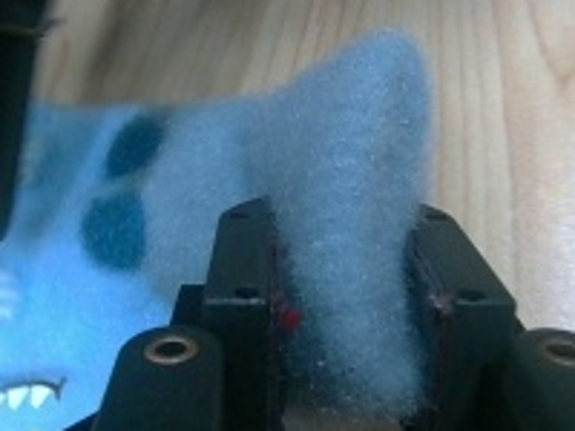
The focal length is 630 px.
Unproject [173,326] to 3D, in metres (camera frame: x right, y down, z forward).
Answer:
(-0.014, 0.013, 0.075)

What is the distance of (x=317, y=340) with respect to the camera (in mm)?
82

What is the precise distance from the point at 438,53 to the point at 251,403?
9.8 centimetres

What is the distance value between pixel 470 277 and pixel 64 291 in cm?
7.1

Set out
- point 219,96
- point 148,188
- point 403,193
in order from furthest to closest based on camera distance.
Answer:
point 219,96
point 148,188
point 403,193

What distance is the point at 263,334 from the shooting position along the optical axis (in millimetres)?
73

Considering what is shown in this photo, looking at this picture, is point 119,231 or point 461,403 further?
point 119,231

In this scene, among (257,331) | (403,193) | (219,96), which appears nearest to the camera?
(257,331)

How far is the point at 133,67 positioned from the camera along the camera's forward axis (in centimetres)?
16.9

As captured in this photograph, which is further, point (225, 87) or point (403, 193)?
point (225, 87)

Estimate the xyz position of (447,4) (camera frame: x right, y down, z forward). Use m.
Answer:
(0.037, -0.049, 0.148)

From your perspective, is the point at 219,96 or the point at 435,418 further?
the point at 219,96

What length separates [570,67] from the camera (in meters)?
0.13

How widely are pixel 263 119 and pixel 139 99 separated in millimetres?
62

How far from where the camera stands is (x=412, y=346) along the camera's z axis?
8.1cm

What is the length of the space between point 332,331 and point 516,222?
55 millimetres

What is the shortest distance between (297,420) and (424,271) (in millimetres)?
31

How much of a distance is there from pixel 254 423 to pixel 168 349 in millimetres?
14

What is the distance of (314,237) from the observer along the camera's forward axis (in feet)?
0.29

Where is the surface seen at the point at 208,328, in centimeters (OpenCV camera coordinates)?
(-0.9, 1.4, 7.4)

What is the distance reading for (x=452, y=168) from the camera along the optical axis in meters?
0.13

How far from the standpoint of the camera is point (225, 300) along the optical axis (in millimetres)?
73

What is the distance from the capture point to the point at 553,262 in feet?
0.37
